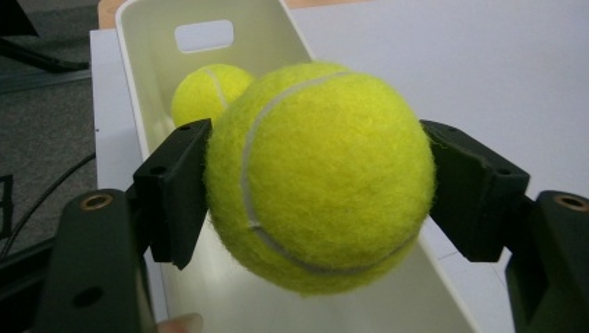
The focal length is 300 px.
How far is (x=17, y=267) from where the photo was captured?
2.54 inches

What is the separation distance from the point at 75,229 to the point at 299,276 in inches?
1.92

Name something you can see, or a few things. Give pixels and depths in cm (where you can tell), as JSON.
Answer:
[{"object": "yellow tennis ball", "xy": [320, 178], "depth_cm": 5.8}, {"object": "long white bin", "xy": [149, 77]}]

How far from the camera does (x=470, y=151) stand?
0.084m

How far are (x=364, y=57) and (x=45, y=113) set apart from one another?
1185mm

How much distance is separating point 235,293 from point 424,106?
236 mm

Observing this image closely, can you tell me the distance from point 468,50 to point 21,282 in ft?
1.349

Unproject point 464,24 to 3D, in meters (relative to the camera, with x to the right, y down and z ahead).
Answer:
(0.211, -0.177, 0.371)

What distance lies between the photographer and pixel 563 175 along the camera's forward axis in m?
0.263

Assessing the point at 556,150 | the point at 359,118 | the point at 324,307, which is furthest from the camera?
the point at 556,150

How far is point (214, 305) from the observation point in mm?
186

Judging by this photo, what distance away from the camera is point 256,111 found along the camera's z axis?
0.211ft

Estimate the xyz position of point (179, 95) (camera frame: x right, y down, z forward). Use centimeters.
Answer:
(-7.5, -4.7, 19.7)

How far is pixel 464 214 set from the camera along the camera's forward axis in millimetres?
84

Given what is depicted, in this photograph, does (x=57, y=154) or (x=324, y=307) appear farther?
(x=57, y=154)

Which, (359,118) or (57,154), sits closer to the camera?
(359,118)

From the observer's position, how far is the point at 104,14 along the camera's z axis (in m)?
0.345

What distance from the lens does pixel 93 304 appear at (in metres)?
0.048
